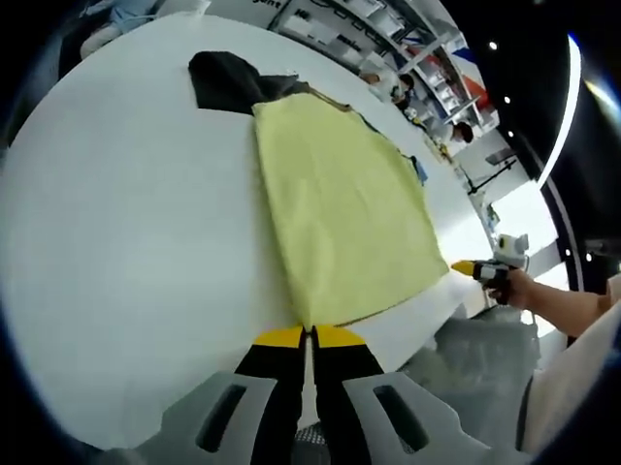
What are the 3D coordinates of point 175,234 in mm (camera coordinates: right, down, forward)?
(-94, 2, 118)

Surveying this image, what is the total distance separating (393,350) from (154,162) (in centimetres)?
29.0

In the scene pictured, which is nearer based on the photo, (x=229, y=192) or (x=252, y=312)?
(x=252, y=312)

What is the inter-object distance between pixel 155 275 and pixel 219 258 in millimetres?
48

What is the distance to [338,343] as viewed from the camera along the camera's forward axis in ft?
0.279

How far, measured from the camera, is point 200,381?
0.086 m

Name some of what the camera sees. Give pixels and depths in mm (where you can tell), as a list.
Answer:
- white tabletop [126, 253]
- yellow garment [340, 224]: 209 mm
- dark cloth [221, 79]: 184 mm

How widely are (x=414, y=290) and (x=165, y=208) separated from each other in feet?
0.957

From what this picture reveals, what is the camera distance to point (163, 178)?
125mm

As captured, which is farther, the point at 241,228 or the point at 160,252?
the point at 241,228

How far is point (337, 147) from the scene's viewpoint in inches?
10.83

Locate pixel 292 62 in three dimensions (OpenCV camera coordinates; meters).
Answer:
(-0.059, -0.465, 0.419)

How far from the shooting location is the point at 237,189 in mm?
163

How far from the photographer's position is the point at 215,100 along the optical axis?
18.4cm

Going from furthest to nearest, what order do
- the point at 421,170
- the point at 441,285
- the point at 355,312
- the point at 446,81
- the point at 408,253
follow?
the point at 446,81, the point at 421,170, the point at 441,285, the point at 408,253, the point at 355,312

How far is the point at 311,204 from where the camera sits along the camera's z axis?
0.642 ft

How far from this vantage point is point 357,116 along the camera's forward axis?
15.50 inches

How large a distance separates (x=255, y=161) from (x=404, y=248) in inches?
8.69
